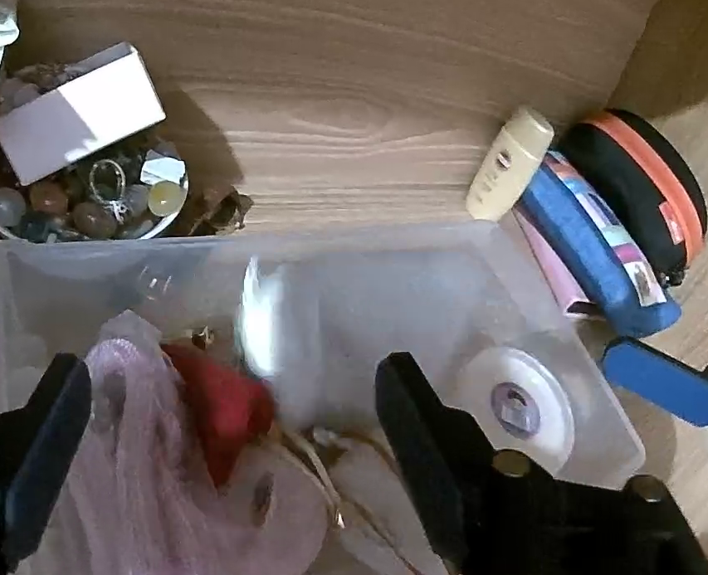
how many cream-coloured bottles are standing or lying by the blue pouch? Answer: Just one
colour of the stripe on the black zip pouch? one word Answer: Orange
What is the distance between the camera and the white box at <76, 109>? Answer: In this image, the depth of the white box at <76, 109> is roughly 6.9 inches.
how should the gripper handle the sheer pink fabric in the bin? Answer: Pinch a loose fold gently and lift slowly so it doesn't snag or tear.
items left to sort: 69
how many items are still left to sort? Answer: There are 69 items left to sort.
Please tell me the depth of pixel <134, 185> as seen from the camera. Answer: Along the camera's viewing axis, pixel <134, 185> is 8.6 inches out.
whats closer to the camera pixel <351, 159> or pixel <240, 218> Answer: Comparing pixel <351, 159> with pixel <240, 218>, the nearer to the camera is pixel <240, 218>.
